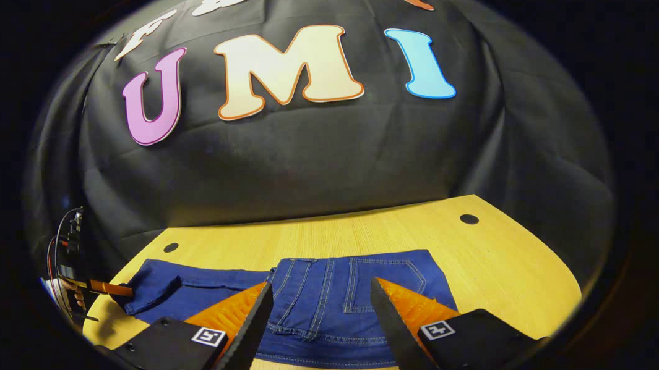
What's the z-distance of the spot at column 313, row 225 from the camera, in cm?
55.3 centimetres

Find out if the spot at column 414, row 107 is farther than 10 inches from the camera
Yep

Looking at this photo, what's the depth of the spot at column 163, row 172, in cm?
46.1 centimetres

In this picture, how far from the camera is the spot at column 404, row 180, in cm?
55.3 centimetres

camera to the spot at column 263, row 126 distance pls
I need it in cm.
46.5 centimetres

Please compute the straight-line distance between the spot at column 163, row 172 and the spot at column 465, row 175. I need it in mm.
999 millimetres

